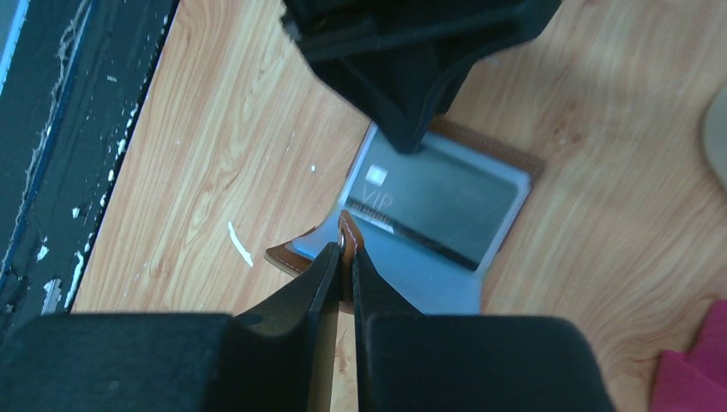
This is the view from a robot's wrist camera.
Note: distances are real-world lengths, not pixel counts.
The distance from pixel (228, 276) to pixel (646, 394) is 26.0 centimeters.
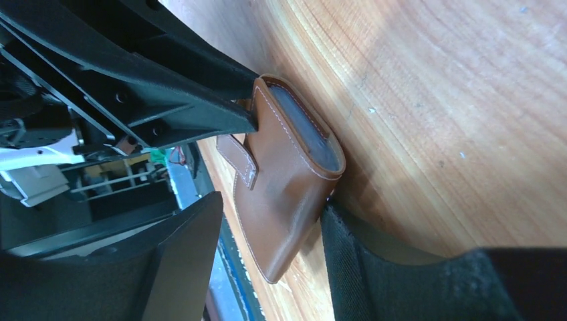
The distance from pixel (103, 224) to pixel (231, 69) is 455.8 centimeters.
